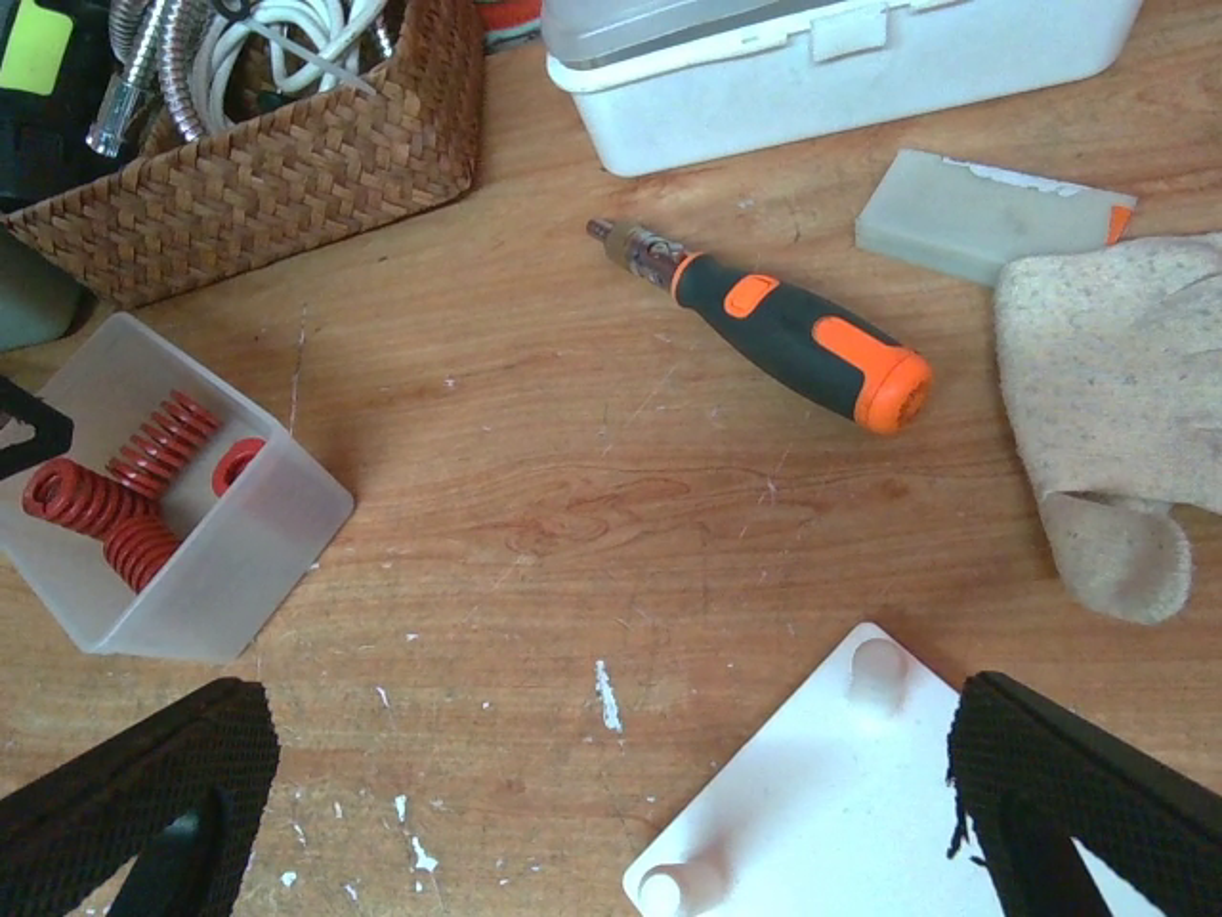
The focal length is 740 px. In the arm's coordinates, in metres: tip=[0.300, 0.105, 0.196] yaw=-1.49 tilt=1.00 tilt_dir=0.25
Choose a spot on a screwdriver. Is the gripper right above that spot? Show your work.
Screwdriver: at (804, 339)
Spot straight below the gripper: (751, 804)
Gap right in the image ≈ 0.038 m
Gap up in the image ≈ 0.160 m
Image right, in the arm's axes = (cos(yaw), sin(yaw)) = (cos(-1.49), sin(-1.49)) = (0.081, -0.997)
Image up, in the arm's axes = (-sin(yaw), cos(yaw)) = (0.997, 0.081)
Move = gap right × image right + gap up × image up = 0.038 × (0.081, -0.997) + 0.160 × (0.997, 0.081) = (0.163, -0.025) m
Goal = tip + move = (0.300, 0.105) + (0.163, -0.025) = (0.463, 0.080) m
Distance to move = √(0.163² + (-0.025)²) = 0.165 m
Lined up (within 0.02 m)? 0.165 ≥ 0.02, so no
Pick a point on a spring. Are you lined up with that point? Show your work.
Spring: at (65, 495)
Spot straight below the gripper: (751, 804)
Gap right in the image ≈ -0.291 m
Gap up in the image ≈ 0.127 m
Image right, in the arm's axes = (cos(yaw), sin(yaw)) = (cos(-1.49), sin(-1.49)) = (0.081, -0.997)
Image up, in the arm's axes = (-sin(yaw), cos(yaw)) = (0.997, 0.081)
Move = gap right × image right + gap up × image up = -0.291 × (0.081, -0.997) + 0.127 × (0.997, 0.081) = (0.103, 0.300) m
Goal = tip + move = (0.300, 0.105) + (0.103, 0.300) = (0.403, 0.405) m
Distance to move = √(0.103² + 0.300²) = 0.317 m
Lined up (within 0.02 m)? 0.317 ≥ 0.02, so no
